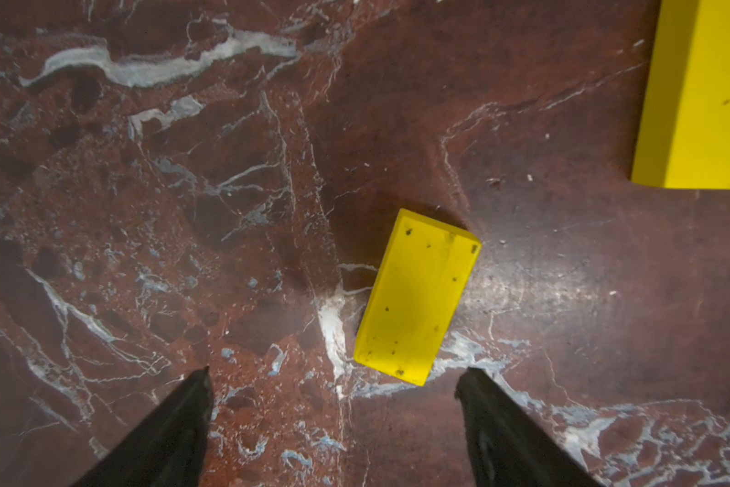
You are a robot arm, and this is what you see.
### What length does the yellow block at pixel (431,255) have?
My estimate is 6.1cm.

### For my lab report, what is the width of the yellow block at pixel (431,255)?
Roughly 3.1cm.

